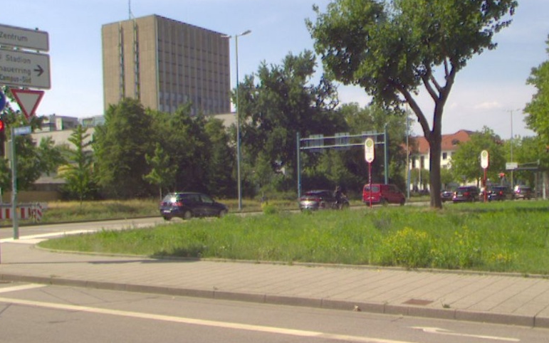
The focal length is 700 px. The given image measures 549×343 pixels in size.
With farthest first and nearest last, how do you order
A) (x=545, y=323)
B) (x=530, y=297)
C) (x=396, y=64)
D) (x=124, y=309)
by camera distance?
(x=396, y=64) > (x=124, y=309) > (x=530, y=297) > (x=545, y=323)

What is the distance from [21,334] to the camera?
821 centimetres

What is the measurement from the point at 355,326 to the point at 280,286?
2867mm

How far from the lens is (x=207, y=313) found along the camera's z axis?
9662 mm

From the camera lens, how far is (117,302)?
35.4 feet

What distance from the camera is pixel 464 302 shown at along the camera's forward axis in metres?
9.26

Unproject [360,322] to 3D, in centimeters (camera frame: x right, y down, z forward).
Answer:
(109, 184, 872)

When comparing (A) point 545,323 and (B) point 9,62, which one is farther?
(B) point 9,62

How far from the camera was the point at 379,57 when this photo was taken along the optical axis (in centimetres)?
2780

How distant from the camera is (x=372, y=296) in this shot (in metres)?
9.95

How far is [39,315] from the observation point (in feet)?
31.6

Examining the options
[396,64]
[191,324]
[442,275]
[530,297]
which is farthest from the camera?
[396,64]

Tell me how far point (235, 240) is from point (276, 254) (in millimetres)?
2334

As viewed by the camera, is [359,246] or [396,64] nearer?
[359,246]

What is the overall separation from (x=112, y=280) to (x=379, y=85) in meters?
17.7

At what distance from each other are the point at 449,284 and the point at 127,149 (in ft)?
210

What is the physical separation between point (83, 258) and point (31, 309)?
6170 millimetres

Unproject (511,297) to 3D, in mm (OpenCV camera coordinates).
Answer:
(3266, 1674, 9389)

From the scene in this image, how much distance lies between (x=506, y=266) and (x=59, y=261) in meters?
9.80

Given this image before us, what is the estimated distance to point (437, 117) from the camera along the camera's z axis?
97.3 feet

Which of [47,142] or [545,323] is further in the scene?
[47,142]

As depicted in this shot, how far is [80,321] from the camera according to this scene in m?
9.10

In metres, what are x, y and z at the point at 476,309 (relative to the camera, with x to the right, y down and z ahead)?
(2.62, 1.71, 8.83)
